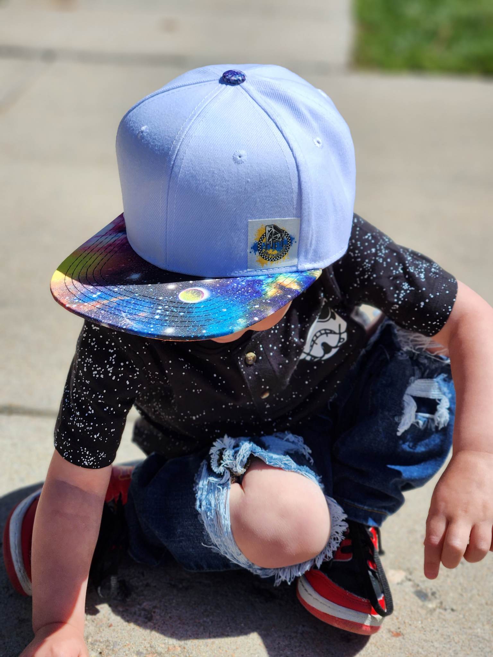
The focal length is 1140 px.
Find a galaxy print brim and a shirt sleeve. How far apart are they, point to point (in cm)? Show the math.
Galaxy print brim: pixel (165, 292), depth: about 78.4 cm
Shirt sleeve: pixel (97, 397), depth: about 83.5 cm
Offset in the image plane: about 9.3 cm
Depth offset = 83.5 - 78.4 = 5.1 cm
Total distance = sqrt(offset in the image plane^2 + depth offset^2) = sqrt(9.3^2 + 5.1^2) = 10.6 cm
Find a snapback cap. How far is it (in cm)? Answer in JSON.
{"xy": [216, 206], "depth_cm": 77.0}
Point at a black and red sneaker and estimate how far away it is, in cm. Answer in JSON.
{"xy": [350, 583], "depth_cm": 89.0}
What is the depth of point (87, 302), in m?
0.775
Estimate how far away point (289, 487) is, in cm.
87.9
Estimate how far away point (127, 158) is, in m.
0.795
